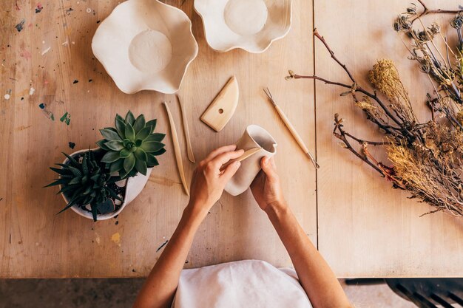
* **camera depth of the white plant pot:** 75 cm
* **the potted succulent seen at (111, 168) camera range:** 68 cm
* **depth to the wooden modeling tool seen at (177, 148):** 81 cm
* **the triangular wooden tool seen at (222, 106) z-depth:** 81 cm
